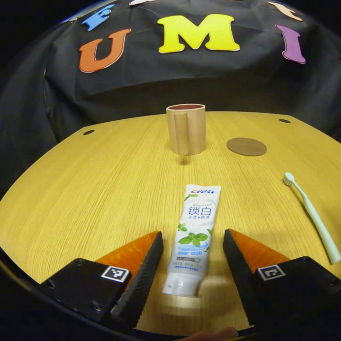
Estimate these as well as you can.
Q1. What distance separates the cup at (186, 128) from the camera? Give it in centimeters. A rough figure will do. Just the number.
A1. 24

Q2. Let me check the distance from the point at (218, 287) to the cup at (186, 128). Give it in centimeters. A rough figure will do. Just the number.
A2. 25

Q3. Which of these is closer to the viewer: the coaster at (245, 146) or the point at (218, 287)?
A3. point at (218, 287)

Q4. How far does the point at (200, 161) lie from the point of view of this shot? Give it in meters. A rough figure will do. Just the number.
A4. 0.27

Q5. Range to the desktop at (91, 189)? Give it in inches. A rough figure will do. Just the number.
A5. 9

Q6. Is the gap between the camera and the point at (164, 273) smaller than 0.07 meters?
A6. No

